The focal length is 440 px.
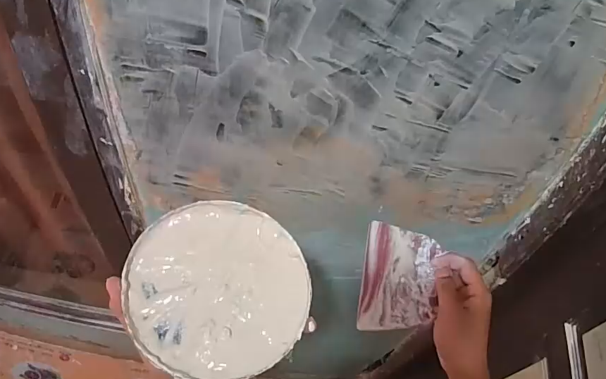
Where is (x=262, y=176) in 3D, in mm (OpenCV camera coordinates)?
(-52, -17, 551)

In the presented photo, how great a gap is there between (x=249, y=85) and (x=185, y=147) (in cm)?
12.8

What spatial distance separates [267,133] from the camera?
19.22 inches

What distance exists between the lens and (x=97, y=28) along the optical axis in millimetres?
371

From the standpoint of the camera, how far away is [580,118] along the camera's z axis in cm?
43.2

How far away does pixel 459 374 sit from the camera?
0.417 metres

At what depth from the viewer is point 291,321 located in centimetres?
33.0

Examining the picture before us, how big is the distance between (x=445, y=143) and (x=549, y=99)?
135 millimetres

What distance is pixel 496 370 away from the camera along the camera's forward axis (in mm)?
737

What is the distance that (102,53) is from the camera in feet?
1.301

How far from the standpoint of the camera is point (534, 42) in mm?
365

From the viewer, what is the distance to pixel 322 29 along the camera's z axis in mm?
377

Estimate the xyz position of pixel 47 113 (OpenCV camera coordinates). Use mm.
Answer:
(-320, -100, 475)

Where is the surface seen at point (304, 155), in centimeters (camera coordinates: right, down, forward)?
(0.2, -4.0, 51.4)
